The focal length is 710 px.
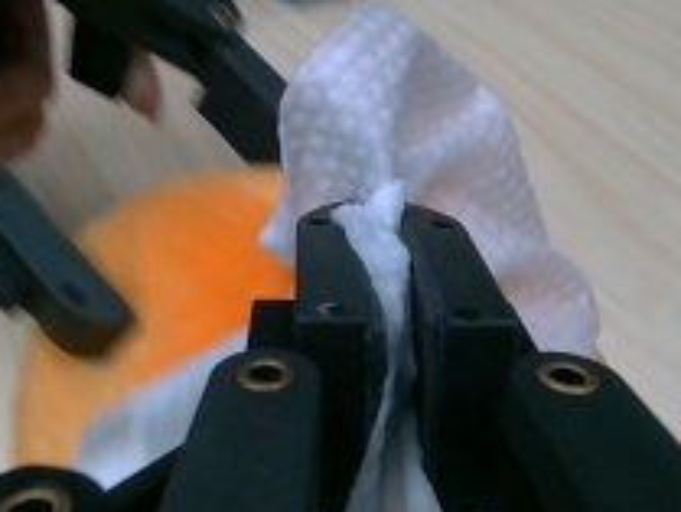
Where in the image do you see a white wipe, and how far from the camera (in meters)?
[402,151], 0.132 meters

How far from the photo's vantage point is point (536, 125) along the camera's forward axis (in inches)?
11.57

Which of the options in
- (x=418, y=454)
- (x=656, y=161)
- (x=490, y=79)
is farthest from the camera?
(x=490, y=79)

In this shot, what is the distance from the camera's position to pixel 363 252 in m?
0.096

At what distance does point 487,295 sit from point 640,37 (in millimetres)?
298

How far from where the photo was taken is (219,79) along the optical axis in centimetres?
16.4

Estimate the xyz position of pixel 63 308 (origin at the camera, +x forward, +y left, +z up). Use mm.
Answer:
(114, 45, -8)

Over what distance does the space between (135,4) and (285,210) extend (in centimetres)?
6.7

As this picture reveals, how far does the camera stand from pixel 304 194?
13.3cm

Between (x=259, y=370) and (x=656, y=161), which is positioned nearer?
(x=259, y=370)

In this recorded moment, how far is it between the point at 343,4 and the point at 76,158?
156mm

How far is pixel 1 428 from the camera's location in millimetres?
211

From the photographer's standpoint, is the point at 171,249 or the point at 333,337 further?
the point at 171,249

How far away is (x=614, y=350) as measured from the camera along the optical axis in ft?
0.745

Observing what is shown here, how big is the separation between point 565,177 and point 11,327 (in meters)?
0.208

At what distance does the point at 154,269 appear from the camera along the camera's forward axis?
0.129 m

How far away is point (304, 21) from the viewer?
1.136 ft

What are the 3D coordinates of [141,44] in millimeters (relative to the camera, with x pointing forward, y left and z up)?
(170, 49, 52)
